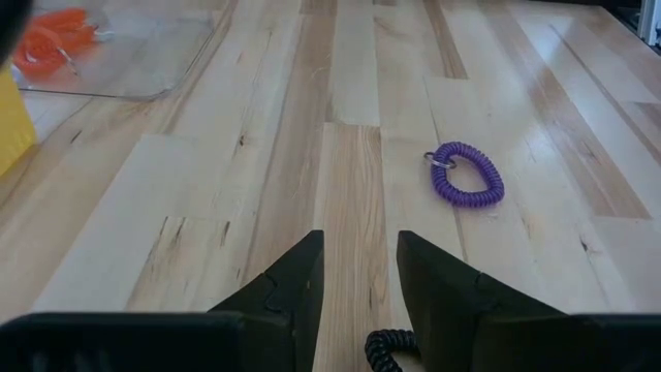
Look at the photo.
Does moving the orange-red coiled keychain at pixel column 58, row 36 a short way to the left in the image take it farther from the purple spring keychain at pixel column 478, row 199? yes
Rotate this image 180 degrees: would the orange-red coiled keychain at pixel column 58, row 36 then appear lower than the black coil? yes
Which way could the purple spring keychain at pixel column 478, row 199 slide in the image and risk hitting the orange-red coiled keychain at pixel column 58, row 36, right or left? left
